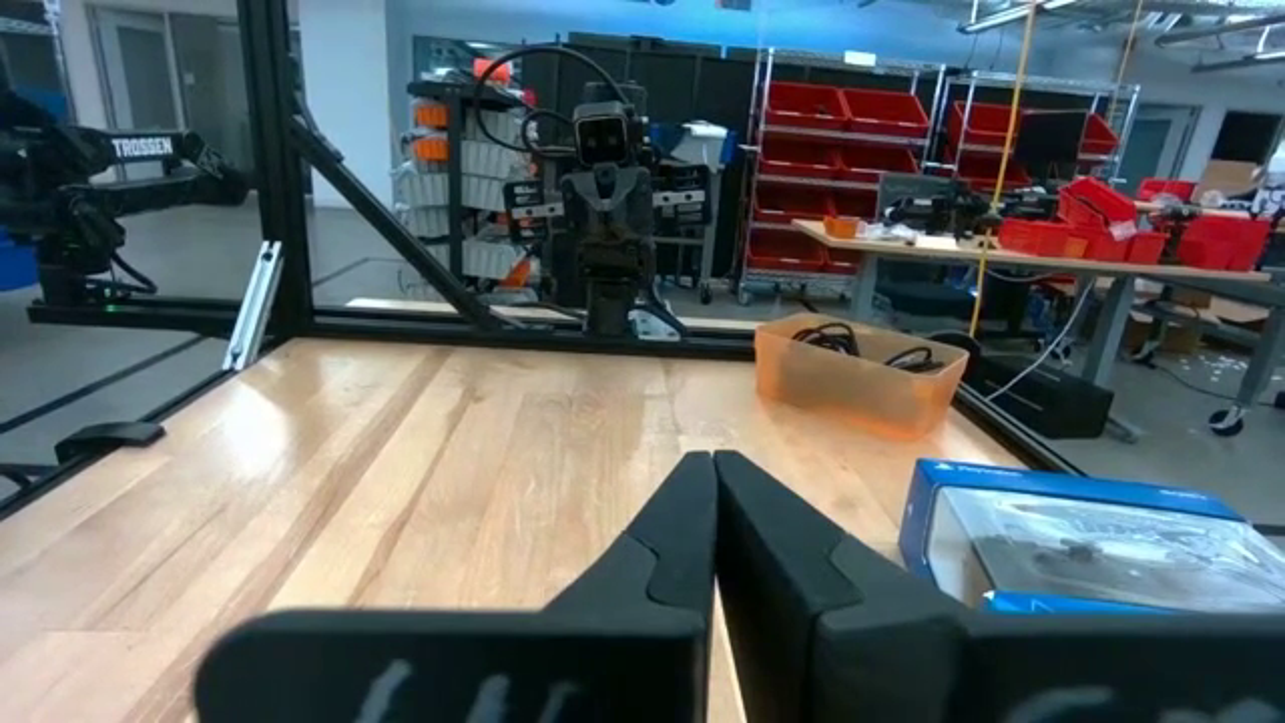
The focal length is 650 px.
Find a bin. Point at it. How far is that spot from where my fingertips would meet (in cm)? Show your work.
Where the fingertips would meet: at (709, 474), depth ≈ 10.9 cm
Bin: at (890, 400), depth ≈ 60.3 cm
Forward = object depth − fingertip depth = 60.3 − 10.9 = 49.4 cm
Right of the fingertips ≈ 21.6 cm
Down from the fingertips ≈ 1.6 cm
Total distance = √(forward² + right² + down²) = √(49.4² + 21.6² + 1.6²) = 53.9 cm
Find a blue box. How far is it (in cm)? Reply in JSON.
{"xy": [1037, 543], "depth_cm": 32.4}
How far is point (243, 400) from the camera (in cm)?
56.0
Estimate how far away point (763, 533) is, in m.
0.07
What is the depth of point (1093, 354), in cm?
298.4
